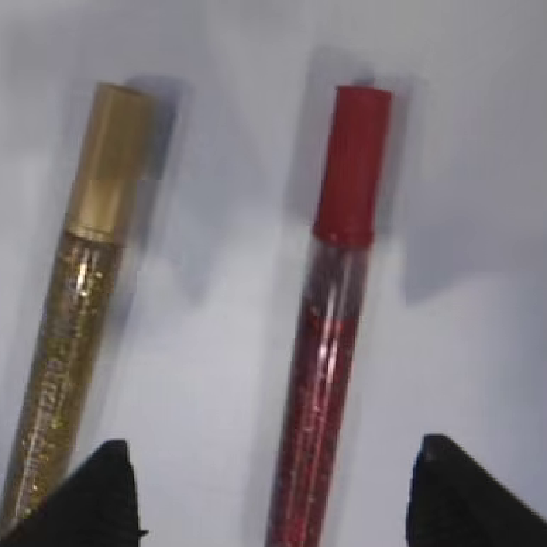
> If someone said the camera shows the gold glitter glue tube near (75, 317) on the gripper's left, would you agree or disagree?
Agree.
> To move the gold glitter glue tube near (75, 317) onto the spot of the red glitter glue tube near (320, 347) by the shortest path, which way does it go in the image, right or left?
Right.
